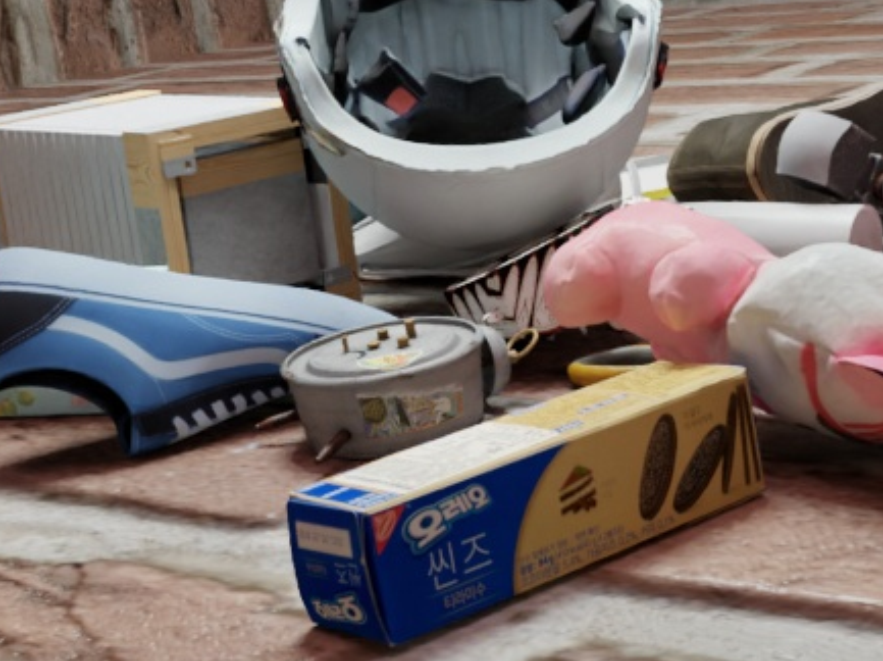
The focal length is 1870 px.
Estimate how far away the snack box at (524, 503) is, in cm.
75.9
